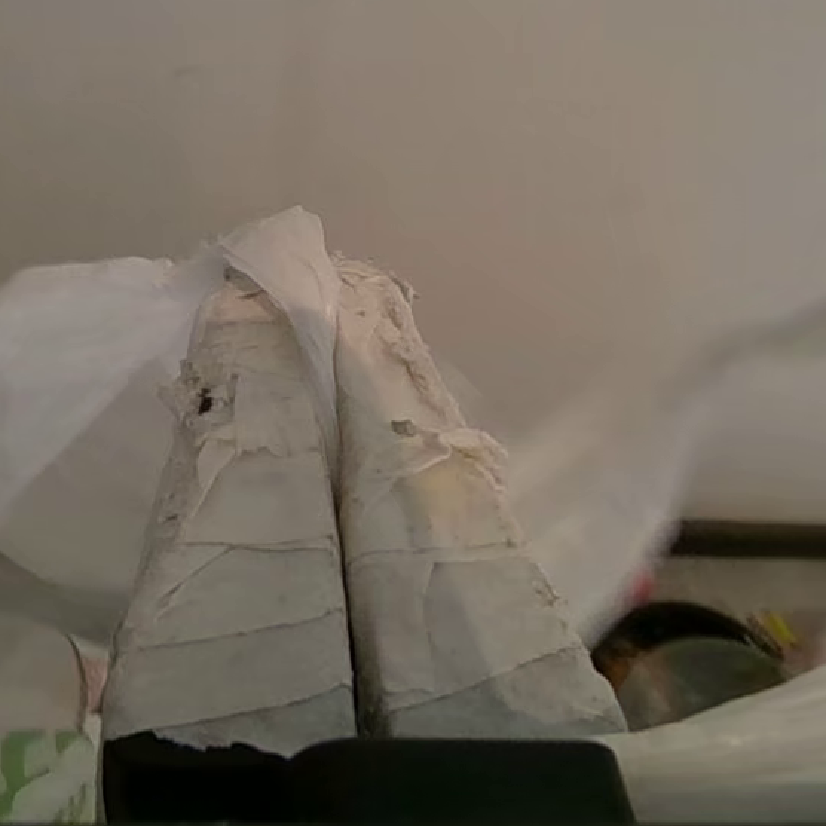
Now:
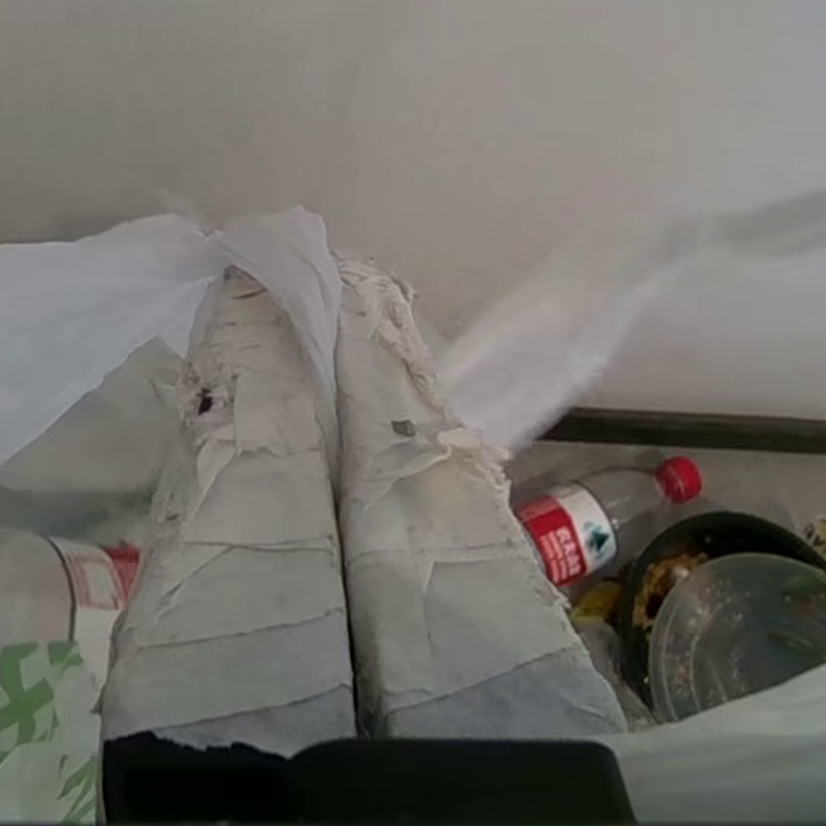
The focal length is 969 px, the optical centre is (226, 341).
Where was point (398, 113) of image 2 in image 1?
[334, 217]
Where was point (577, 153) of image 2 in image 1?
[483, 250]
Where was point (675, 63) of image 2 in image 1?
[546, 166]
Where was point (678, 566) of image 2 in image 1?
[629, 659]
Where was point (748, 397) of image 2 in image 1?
[680, 500]
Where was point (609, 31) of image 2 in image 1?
[490, 141]
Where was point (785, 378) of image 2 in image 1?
[708, 476]
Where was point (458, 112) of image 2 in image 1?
[381, 214]
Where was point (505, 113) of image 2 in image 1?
[420, 215]
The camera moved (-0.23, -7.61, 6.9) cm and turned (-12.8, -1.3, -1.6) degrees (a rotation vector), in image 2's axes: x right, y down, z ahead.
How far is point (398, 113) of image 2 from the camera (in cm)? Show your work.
Match in image 1: (334, 217)
Lens distortion: small
Corrected for the turn = (334, 217) rotated by (12.8, 1.3, 1.6) degrees = (370, -10)
Shift in y = -10 - 113 = -123 px
Pixels from centre = -10 - 341 = -351 px
Depth = (focal length · move down - pixels from centre · move ahead) / shift = (969 · (-7.61) - (-351) · 6.9) / (-123) = (-7374.09 - (-2421.9)) / (-123) = -4952.19 / (-123) = 40.3 cm
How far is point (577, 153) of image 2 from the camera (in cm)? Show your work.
Match in image 1: (483, 250)
Lens distortion: small
Corrected for the turn = (483, 250) rotated by (12.8, 1.3, 1.6) degrees = (525, 30)
Shift in y = 30 - 153 = -123 px
Pixels from centre = 30 - 341 = -311 px
Depth = (focal length · move down - pixels from centre · move ahead) / shift = (969 · (-7.61) - (-311) · 6.9) / (-123) = (-7374.09 - (-2145.9)) / (-123) = -5228.19 / (-123) = 42.5 cm
